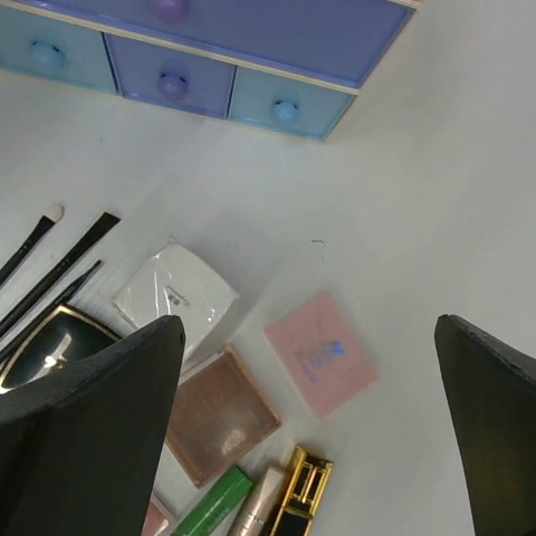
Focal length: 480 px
How far ahead along the tool axis is the blue drawer @ x=49, y=49 from the TCP? Roughly is fine.
=> 201 millimeters
What lateral correction lines the TCP up with the blue drawer @ x=49, y=49? Roughly is fine.
=> 156 millimeters left
